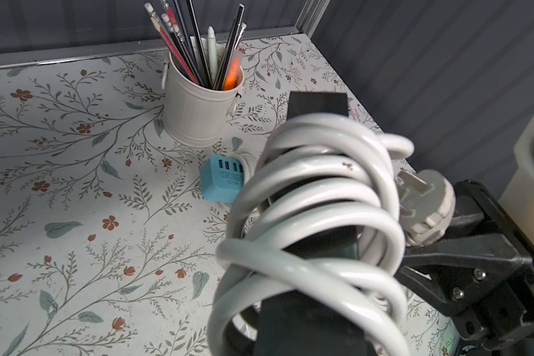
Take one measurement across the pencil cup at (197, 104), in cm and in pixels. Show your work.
True span: about 8.6 cm
Edge pixels: (165, 100), (230, 109)
Span in the image = sqrt((230 - 165)^2 + (109 - 100)^2) = 66 px
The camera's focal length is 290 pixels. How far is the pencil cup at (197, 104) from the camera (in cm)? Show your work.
Depth = focal length * true span / span in the image = 290 * 8.6 / 66 = 37.8 cm
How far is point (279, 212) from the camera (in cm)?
8.2
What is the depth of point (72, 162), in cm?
35.2
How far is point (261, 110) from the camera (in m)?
0.549
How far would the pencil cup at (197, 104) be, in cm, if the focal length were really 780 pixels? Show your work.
Depth = focal length * true span / span in the image = 780 * 8.6 / 66 = 101.6 cm
